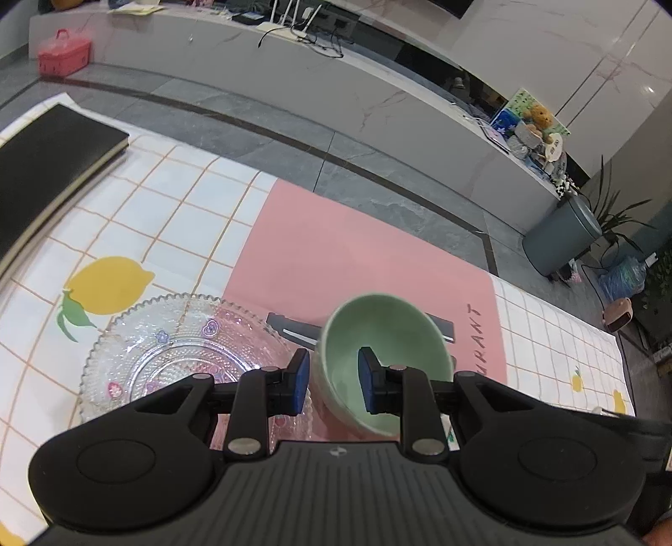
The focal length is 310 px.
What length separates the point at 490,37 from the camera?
93.8cm

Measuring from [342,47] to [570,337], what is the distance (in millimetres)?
1356

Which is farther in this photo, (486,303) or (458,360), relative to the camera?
(486,303)

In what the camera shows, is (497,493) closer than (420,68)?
Yes

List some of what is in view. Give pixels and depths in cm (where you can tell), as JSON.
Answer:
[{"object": "clear glass plate", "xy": [168, 357]}, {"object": "green bowl", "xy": [384, 336], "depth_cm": 22.6}, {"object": "desk", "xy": [168, 197], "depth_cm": 24.7}, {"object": "black book", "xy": [46, 168]}]

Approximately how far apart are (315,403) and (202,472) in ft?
0.55

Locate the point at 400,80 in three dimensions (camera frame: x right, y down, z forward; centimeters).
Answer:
(26.6, -83.5, 109.6)

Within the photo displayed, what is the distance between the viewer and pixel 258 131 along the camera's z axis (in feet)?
3.37

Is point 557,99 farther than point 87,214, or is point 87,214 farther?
point 557,99

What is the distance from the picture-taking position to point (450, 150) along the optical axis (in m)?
1.20

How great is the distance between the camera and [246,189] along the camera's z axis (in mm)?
288

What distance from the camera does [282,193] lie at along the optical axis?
307 mm

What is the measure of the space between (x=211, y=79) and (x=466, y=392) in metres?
1.43

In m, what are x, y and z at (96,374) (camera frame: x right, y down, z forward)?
(-0.156, 0.060, 0.153)

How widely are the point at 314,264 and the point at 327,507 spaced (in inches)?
9.33

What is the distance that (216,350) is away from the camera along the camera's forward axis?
0.654ft

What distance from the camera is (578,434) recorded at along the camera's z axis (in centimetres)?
5.0

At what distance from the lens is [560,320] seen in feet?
1.37
